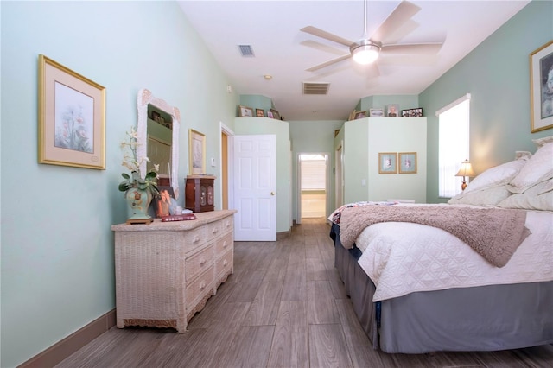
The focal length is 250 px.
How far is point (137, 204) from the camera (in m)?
1.791
